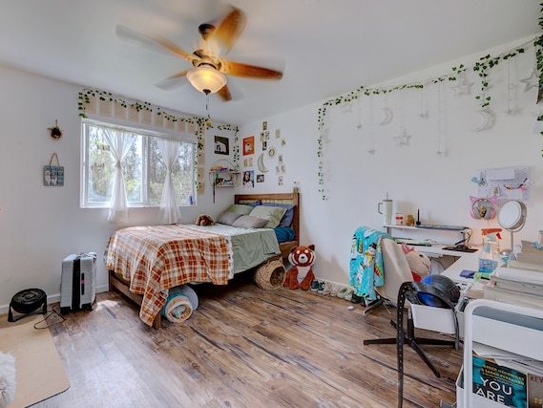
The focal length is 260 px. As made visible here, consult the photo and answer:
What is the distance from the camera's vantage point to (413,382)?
1.72 meters

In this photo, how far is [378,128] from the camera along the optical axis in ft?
10.3

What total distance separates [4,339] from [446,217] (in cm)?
418

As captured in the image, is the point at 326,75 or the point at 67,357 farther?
the point at 326,75

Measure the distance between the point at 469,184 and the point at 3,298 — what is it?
16.1ft

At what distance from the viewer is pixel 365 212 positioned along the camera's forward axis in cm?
326

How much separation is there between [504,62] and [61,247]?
497cm

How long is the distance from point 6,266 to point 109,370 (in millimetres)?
1993

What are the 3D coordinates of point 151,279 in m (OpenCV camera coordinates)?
(-1.09, 0.68, 2.39)

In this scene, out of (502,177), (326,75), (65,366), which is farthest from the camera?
(326,75)

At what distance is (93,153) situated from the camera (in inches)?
134

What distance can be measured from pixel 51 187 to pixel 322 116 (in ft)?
11.4

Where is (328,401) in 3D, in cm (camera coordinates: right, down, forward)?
(34, 118, 156)

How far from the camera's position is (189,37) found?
2200 millimetres

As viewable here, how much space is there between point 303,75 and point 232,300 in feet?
8.88

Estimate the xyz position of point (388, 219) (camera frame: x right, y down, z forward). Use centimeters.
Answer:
(131, 17, 292)

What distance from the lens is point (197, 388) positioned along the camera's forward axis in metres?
1.67

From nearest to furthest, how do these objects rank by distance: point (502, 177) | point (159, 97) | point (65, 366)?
point (65, 366)
point (502, 177)
point (159, 97)

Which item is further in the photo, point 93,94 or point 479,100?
point 93,94

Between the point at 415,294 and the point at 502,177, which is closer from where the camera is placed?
the point at 415,294

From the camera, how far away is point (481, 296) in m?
1.02

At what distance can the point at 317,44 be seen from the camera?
2.32m

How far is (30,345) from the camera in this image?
2.15 metres
